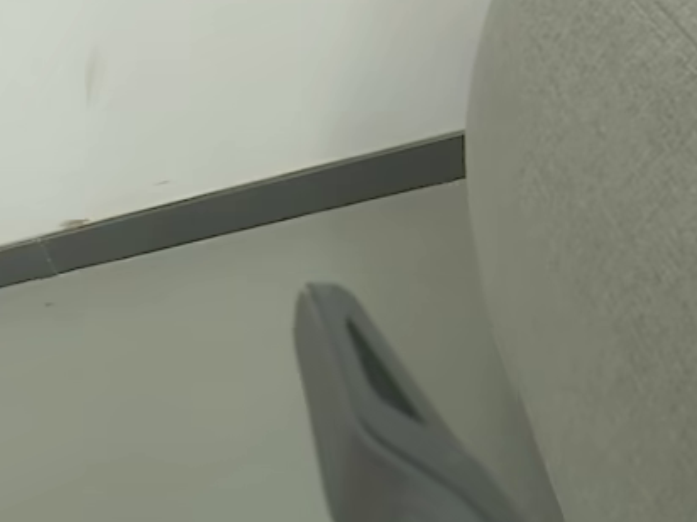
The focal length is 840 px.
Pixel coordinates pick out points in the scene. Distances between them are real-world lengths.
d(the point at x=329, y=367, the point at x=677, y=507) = 18.0 cm
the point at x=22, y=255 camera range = 71.2 cm
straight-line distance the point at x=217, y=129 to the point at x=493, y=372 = 26.7 cm
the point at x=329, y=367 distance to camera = 9.8 cm
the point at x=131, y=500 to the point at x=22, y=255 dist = 26.9 cm
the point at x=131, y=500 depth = 55.8 cm
